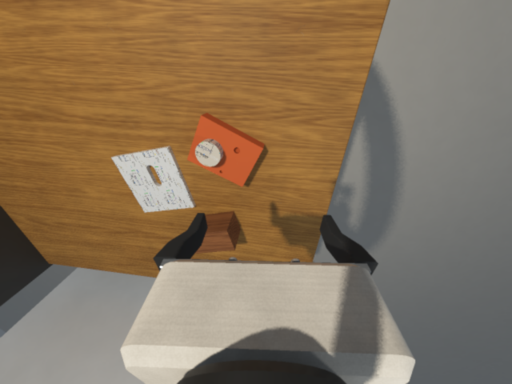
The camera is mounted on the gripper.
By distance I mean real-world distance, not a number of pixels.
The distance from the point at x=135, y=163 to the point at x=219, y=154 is 7 inches.
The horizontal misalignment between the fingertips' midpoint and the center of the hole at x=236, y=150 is 2 inches.
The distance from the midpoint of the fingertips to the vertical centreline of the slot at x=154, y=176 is 9 inches.
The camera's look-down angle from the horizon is 59°.
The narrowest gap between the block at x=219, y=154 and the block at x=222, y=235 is 3 inches.
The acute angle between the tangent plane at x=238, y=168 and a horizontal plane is 0°.
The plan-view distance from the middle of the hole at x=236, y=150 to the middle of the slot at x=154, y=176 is 7 inches.
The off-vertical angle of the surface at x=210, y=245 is 90°.
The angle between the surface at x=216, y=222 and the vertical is 0°.
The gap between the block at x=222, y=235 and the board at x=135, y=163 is 1 inch.
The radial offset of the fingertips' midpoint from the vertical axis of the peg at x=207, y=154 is 4 inches.
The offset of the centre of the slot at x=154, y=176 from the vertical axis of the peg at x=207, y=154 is 5 inches.
